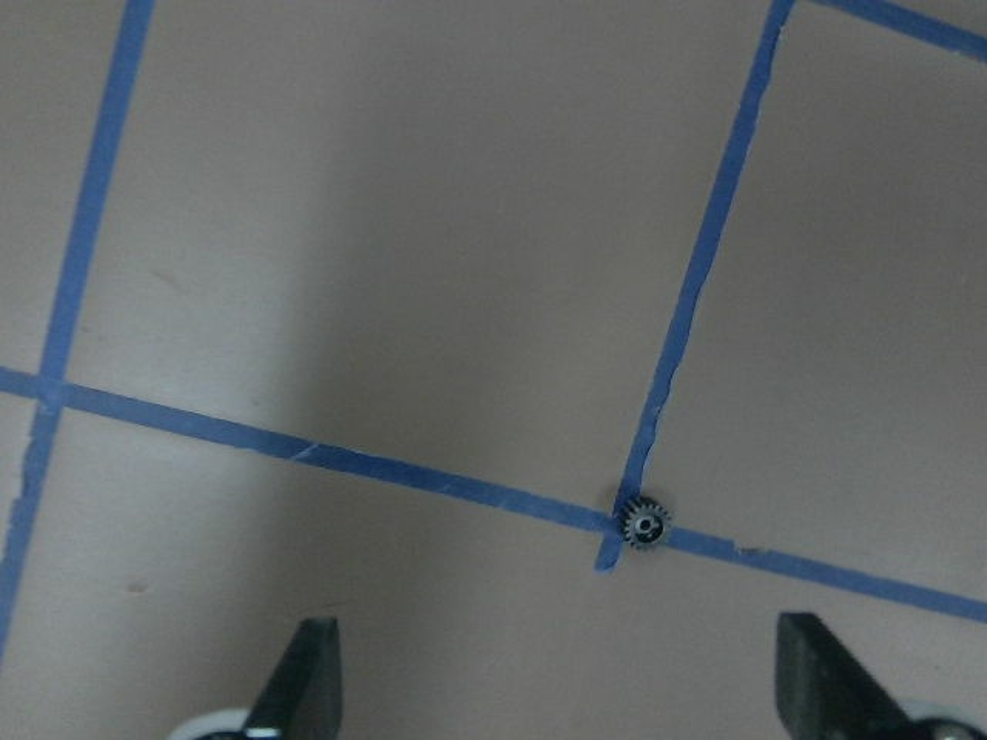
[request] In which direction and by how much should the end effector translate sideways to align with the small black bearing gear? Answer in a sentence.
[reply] The off-center distance of the small black bearing gear from the gripper centerline is 5.1 centimeters right.
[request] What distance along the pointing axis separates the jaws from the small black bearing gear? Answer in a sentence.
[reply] The forward distance from the fingertips along the gripper's axis to the small black bearing gear is 14.9 centimeters.
